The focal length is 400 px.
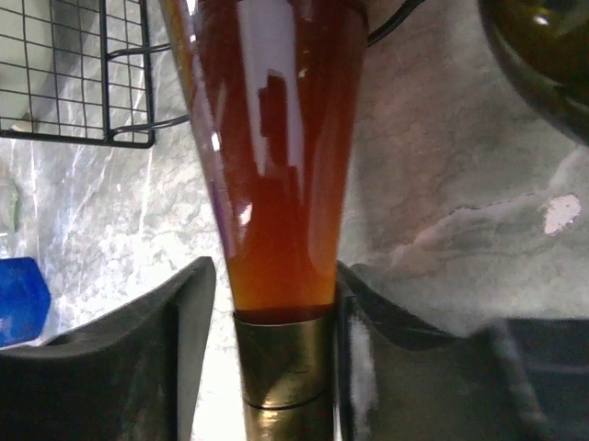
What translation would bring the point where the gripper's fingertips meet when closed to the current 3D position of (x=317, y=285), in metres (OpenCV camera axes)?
(0.015, -0.001, -0.047)

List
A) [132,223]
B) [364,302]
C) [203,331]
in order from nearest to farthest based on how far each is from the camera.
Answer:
[364,302] < [203,331] < [132,223]

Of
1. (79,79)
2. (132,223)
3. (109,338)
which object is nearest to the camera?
(109,338)

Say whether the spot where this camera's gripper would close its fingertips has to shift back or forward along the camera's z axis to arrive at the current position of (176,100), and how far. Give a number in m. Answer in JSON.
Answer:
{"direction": "forward", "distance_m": 0.066}

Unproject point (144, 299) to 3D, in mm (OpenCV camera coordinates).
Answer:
(-38, 20, 101)

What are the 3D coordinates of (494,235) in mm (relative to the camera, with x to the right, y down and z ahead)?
(59, 4, 118)

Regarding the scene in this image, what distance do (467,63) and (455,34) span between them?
1.0 cm

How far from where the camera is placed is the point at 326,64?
0.091 metres

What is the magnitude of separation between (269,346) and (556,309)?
7.8 centimetres

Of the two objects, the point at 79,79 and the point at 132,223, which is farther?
the point at 79,79

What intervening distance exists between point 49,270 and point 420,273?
33.8 centimetres

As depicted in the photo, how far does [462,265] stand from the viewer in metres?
0.125

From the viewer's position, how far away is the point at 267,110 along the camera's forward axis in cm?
9.1

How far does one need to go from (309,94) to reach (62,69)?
0.282m

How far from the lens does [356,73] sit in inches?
3.91

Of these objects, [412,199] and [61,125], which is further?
[61,125]

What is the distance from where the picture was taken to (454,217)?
0.411ft

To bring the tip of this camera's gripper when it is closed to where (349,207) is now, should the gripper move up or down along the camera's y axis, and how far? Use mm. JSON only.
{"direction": "up", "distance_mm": 23}

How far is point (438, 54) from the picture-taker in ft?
0.413

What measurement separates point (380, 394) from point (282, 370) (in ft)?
0.145

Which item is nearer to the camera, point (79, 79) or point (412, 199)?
point (412, 199)

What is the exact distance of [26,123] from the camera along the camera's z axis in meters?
0.341

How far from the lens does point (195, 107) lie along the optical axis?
0.098m

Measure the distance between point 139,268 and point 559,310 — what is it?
0.718 feet

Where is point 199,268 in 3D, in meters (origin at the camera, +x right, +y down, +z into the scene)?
(-0.031, 0.015, 0.128)

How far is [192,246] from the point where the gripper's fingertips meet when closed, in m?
0.077

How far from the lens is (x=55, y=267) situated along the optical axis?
0.337 m
